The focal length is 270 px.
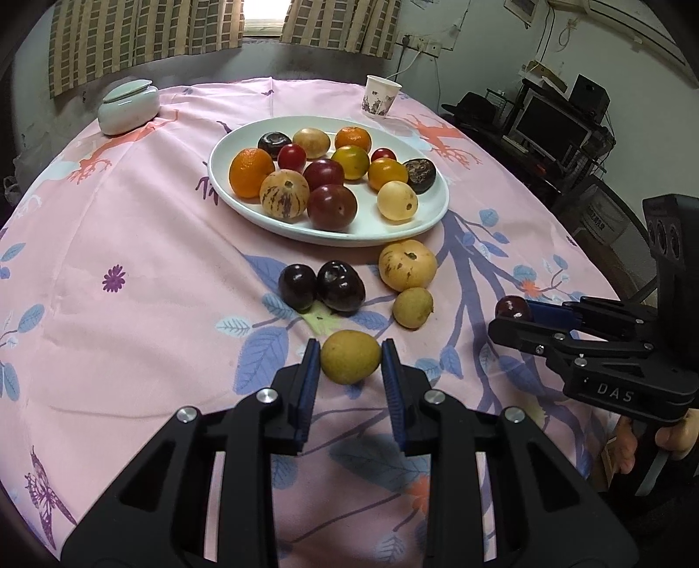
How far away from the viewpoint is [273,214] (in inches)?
8.27

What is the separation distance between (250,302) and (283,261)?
0.146 ft

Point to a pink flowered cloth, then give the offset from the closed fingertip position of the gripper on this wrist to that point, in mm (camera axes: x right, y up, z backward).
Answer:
[131,262], offset (-178, 47, -37)

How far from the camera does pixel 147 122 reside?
1.122 ft

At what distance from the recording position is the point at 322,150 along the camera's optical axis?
0.950 feet

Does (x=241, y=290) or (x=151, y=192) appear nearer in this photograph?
(x=241, y=290)

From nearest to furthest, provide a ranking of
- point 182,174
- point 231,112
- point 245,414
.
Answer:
point 245,414 → point 182,174 → point 231,112

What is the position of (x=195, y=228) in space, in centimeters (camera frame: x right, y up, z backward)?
(-13.0, 4.2, -19.9)

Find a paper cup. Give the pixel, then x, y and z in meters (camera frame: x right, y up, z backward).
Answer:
(380, 96), at (0.062, 0.349, -0.432)

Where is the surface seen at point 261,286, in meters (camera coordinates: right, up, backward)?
(-0.059, -0.006, -0.176)

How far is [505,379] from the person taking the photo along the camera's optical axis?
0.173 meters

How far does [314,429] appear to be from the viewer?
0.425ft

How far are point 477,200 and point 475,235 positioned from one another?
0.256 feet

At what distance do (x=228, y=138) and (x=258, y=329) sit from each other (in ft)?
0.734

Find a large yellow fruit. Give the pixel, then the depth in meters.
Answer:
(406, 264), 0.188 meters

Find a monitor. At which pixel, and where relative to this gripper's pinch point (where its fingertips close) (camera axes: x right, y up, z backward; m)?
[551,127], offset (1.103, 0.854, -0.844)

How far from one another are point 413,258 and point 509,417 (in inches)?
5.88

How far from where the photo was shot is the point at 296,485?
4.18 inches

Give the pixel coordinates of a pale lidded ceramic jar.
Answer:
(129,105)

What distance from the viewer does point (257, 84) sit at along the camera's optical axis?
1.639ft

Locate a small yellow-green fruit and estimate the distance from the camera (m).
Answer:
(413,307), 0.175 m

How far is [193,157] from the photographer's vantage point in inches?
10.18

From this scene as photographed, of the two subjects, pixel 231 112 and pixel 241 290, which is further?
pixel 231 112
